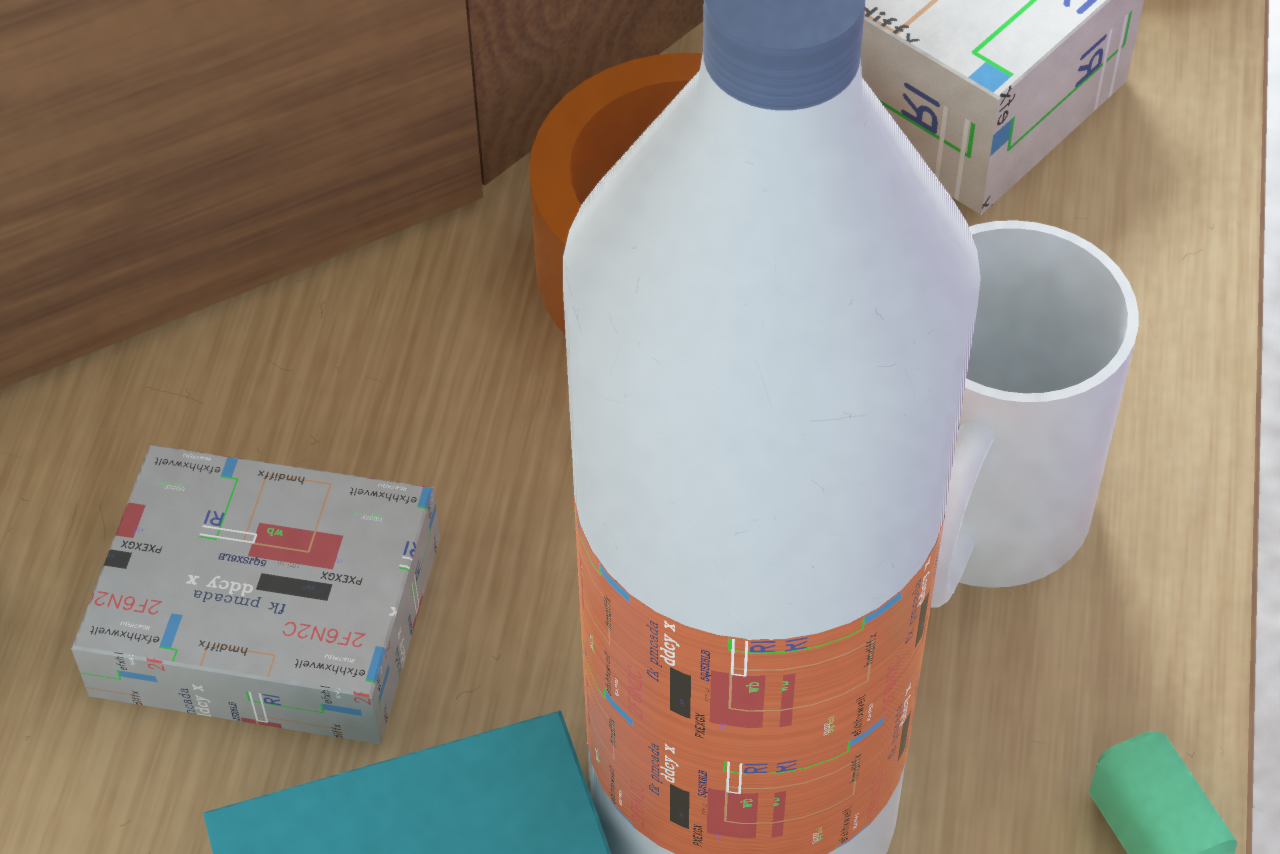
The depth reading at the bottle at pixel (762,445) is 19.4 inches.
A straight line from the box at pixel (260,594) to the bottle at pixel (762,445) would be 10.3 inches long.
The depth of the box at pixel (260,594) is 28.0 inches.
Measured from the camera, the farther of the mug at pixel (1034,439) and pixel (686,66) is pixel (686,66).
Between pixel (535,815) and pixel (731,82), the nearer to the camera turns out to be pixel (731,82).
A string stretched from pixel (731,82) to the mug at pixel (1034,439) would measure 10.0 inches.
